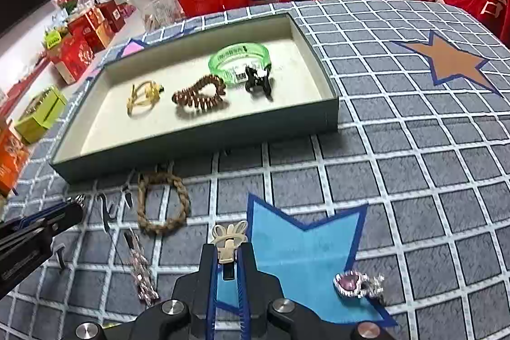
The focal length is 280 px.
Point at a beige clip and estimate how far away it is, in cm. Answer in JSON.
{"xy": [232, 236], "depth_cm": 14.0}
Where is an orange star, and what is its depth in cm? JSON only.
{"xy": [447, 60], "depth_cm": 24.1}
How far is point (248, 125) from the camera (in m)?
0.219
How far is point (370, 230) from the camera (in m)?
0.167
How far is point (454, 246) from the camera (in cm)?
13.8
